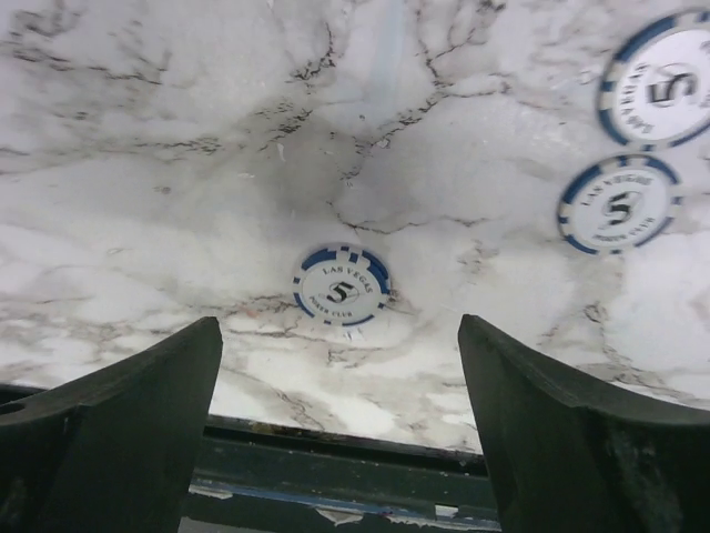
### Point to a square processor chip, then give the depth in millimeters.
This image doesn't seem to have a square processor chip in it.

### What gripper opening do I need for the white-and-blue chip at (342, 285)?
Roughly 43 millimetres.

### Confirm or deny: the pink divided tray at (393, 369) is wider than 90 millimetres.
This image doesn't seem to have a pink divided tray in it.

